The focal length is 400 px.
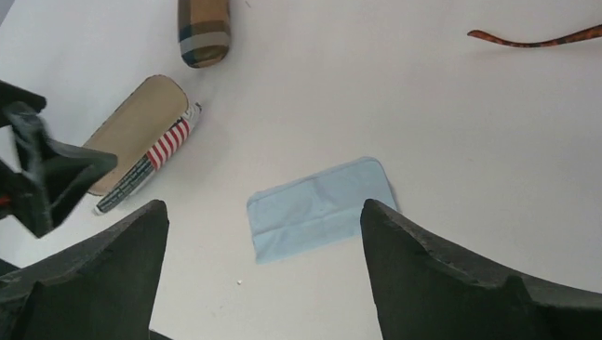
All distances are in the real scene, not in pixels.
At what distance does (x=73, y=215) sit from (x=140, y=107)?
158mm

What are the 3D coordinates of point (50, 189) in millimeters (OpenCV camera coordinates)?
(-161, 13, 244)

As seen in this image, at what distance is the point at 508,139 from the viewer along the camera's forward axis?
13.80 inches

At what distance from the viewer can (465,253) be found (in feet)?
0.325

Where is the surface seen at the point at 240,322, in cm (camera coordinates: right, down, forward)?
(-5.5, 13.8, 36.0)

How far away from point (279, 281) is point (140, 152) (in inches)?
7.37

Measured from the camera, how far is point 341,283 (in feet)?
1.142

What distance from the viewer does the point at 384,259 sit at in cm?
12.3

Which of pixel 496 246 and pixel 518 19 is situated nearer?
pixel 496 246

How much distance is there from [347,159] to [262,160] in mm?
86

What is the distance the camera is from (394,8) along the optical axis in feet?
1.396

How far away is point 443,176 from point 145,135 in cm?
29.1

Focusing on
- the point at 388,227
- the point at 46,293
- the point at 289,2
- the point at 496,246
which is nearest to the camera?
the point at 46,293

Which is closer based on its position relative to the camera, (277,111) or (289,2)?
(277,111)

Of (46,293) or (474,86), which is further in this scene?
(474,86)

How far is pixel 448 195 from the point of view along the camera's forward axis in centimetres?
34.9

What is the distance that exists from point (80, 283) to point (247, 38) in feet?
1.419

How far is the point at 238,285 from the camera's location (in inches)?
14.64

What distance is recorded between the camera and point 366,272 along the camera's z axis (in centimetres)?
34.6

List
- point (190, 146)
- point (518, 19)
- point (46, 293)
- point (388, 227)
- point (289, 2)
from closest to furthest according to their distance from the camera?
point (46, 293), point (388, 227), point (518, 19), point (190, 146), point (289, 2)

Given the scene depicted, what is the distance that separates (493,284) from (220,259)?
0.336 m

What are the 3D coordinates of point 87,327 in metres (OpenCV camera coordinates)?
(-0.044, 0.032, 0.079)

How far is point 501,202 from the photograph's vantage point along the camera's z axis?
336 millimetres
